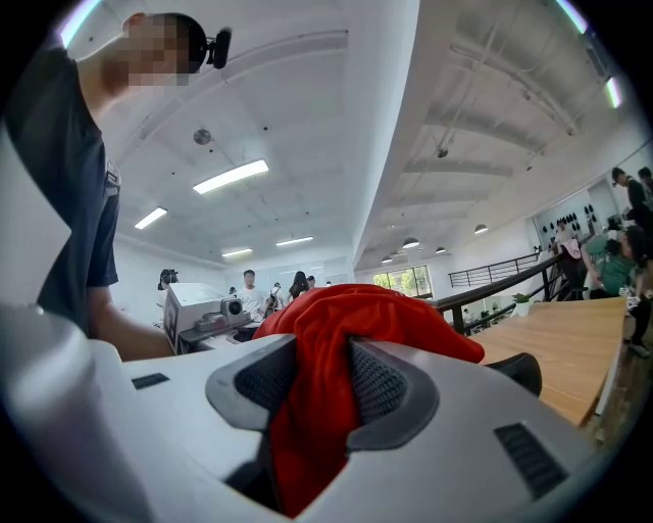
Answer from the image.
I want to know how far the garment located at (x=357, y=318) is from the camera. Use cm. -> 10.1 centimeters.
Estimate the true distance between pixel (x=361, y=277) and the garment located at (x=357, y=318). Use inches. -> 262.6 inches.
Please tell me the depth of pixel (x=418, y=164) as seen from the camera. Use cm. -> 298.6 centimeters.
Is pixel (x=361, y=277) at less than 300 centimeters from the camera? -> No.
